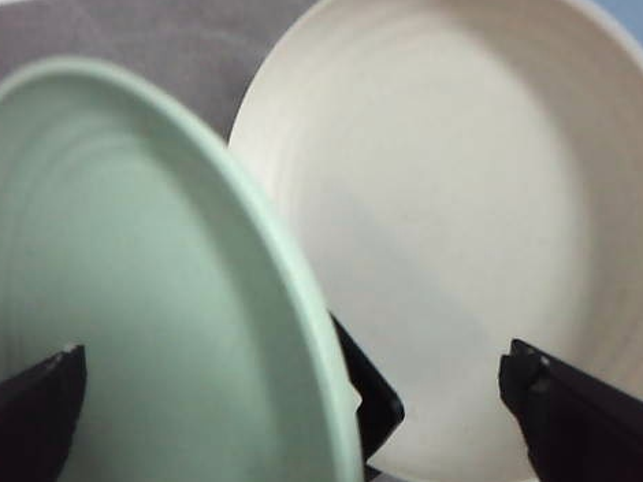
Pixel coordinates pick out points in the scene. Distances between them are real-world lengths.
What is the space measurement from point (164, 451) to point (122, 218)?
6.3 centimetres

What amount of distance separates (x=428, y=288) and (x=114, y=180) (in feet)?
0.474

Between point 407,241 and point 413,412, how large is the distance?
2.82 inches

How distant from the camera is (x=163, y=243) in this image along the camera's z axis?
0.517 ft

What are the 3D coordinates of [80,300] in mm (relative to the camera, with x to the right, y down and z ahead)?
(-71, 17, 180)

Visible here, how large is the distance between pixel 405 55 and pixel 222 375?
168mm

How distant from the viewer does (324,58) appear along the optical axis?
0.907 feet

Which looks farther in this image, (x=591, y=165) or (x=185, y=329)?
(x=591, y=165)

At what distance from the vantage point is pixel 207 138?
140 millimetres

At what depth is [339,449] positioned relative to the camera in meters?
0.126

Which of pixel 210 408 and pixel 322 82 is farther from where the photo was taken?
pixel 322 82

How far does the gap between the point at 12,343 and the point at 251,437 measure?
4.40 inches

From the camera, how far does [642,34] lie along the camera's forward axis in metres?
0.328

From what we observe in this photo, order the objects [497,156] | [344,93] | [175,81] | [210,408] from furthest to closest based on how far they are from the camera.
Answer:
1. [175,81]
2. [344,93]
3. [497,156]
4. [210,408]

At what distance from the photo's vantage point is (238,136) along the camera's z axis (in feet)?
0.958

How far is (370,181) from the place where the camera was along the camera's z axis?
278 mm

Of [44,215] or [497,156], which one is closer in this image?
[44,215]

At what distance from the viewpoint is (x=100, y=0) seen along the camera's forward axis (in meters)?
0.510

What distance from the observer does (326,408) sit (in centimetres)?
12.7

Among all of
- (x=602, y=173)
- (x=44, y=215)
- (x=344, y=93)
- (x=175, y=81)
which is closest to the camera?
(x=44, y=215)

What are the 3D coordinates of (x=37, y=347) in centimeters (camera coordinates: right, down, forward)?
(-9.2, 3.4, 19.9)

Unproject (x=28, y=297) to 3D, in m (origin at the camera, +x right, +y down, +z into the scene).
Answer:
(-0.096, 0.019, 0.201)

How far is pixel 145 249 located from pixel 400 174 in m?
0.138
